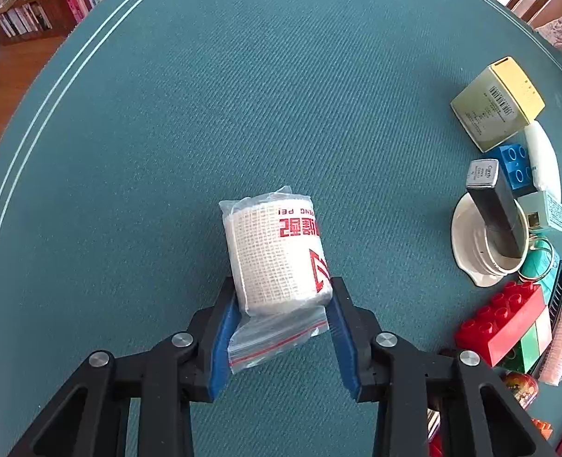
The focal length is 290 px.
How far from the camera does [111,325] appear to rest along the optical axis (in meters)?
0.12

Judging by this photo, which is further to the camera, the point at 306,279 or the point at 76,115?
the point at 76,115

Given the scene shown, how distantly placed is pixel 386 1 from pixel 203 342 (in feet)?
0.89

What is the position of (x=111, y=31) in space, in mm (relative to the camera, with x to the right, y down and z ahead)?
(-130, -148, 149)

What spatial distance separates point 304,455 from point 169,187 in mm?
157

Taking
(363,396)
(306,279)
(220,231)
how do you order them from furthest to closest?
(220,231) > (306,279) > (363,396)

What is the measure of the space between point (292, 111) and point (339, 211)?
6.0cm

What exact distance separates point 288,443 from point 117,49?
0.873 feet

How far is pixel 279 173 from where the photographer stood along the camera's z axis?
13.8cm

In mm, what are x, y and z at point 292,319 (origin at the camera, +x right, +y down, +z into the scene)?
(5, 37, 112)

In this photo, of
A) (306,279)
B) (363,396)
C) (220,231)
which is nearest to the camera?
(363,396)

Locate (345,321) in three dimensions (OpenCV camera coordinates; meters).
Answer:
(0.021, 0.031, 0.090)

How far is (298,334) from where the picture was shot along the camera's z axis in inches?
4.70

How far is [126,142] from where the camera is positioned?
134mm

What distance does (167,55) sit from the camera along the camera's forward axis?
0.476ft

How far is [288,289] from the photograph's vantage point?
99mm

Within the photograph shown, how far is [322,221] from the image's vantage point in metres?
0.14

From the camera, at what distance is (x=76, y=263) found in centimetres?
12.3

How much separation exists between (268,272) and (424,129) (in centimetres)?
13.1

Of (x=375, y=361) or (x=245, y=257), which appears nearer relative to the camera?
(x=375, y=361)

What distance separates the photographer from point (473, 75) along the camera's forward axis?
0.17m

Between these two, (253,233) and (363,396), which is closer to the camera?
(363,396)
